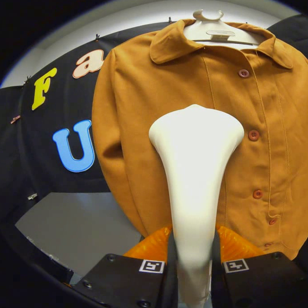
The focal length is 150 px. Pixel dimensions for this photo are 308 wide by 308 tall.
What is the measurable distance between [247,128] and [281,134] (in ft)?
0.193

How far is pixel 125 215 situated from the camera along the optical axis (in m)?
0.293

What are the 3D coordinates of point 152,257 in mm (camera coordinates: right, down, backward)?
(-7, 77, -75)

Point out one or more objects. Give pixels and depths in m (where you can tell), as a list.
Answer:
- steamer [196,174]
- shirt [233,168]: 0.179 m
- white hanger [219,33]

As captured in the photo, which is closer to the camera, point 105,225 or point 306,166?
point 306,166

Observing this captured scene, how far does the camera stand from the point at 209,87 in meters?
0.172

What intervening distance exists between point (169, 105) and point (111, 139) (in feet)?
0.328

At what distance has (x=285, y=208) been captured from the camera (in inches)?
6.27

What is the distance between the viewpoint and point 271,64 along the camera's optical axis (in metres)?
0.131

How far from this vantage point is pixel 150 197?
0.676ft

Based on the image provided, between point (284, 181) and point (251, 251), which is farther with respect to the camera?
point (284, 181)

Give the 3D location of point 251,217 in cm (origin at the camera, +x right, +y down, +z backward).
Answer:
(14.9, 11.8, -17.4)

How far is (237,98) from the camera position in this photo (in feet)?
0.536

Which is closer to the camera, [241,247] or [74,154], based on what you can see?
[241,247]

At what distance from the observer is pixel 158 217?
208 millimetres

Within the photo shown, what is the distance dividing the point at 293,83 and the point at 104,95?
12.01 inches

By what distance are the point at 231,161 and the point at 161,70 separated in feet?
0.597

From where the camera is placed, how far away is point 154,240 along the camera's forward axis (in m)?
0.099
